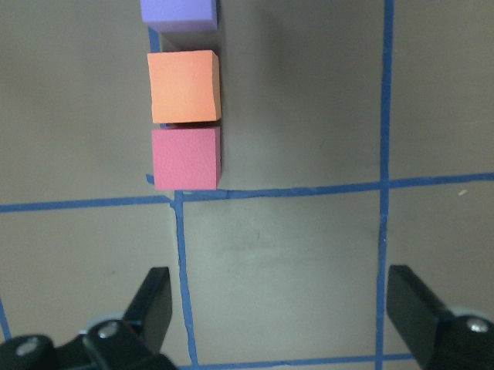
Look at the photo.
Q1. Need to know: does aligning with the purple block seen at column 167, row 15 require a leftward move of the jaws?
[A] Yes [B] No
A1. A

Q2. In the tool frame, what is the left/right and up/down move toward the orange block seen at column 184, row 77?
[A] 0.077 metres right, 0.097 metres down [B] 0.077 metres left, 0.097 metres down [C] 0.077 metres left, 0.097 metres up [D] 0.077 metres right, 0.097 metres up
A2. C

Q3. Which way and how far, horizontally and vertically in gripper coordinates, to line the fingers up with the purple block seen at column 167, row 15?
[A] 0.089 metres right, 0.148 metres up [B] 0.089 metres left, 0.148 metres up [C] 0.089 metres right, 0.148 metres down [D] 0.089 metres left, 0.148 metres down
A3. B

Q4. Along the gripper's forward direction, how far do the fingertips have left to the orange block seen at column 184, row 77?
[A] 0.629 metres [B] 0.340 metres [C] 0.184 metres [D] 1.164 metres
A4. C

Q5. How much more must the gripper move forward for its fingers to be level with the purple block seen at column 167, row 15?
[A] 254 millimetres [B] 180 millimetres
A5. B

